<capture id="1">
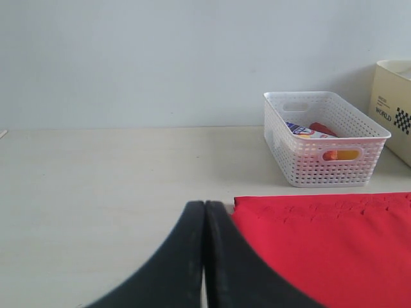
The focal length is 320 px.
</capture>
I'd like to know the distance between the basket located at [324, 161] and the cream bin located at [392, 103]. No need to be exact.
Roughly 22 cm in a straight line.

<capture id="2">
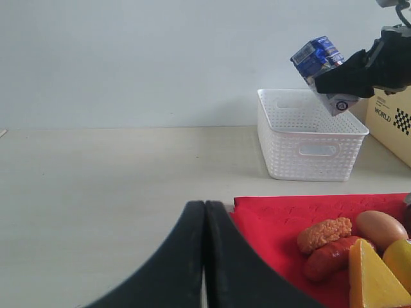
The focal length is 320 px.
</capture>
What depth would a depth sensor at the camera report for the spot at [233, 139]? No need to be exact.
It's 65 cm away.

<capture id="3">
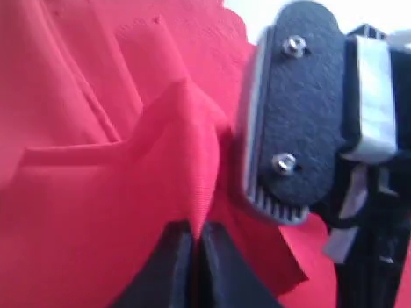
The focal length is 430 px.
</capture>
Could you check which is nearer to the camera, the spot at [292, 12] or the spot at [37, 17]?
The spot at [292, 12] is closer to the camera.

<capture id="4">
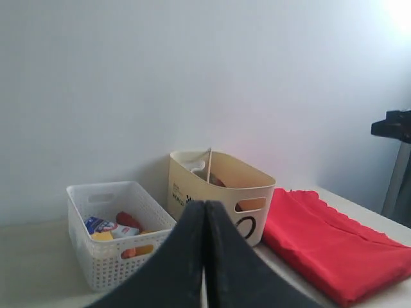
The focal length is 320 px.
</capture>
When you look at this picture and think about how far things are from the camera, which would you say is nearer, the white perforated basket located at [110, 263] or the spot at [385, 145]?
The closer one is the white perforated basket located at [110, 263].

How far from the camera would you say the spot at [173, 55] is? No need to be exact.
I'd estimate 67 cm.

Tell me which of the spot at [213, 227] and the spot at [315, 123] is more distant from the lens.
The spot at [315, 123] is the farther one.

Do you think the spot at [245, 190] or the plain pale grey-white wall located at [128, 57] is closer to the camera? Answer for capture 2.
The spot at [245, 190] is nearer the lens.

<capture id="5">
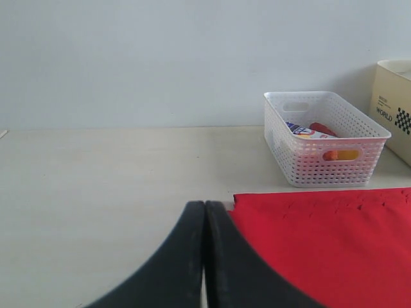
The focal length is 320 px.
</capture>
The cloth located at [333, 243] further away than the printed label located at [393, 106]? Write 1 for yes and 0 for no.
0

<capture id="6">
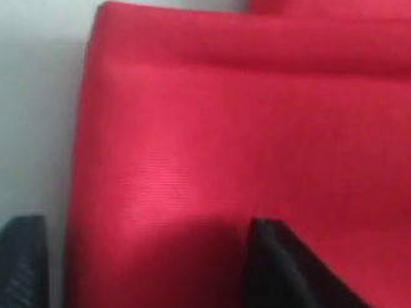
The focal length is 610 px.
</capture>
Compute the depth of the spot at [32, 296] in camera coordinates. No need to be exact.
11 cm or so.

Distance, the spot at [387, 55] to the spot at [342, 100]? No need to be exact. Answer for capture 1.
Estimated: 15 cm.

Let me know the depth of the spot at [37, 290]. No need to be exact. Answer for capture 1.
Around 33 cm.

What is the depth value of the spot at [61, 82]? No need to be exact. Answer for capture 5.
I'd say 62 cm.

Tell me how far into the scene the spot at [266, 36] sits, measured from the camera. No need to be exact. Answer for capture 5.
I'd estimate 60 cm.

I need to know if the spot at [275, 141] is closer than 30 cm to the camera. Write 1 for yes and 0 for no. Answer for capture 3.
1

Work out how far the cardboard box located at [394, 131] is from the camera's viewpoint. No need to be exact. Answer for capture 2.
60 cm.

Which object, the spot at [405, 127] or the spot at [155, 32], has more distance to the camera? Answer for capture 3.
The spot at [155, 32], by depth.

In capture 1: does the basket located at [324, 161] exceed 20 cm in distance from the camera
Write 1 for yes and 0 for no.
1

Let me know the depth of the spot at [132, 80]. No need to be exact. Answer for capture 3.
About 28 cm from the camera.

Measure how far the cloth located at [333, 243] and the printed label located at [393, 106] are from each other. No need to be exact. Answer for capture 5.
About 32 cm, straight-line.

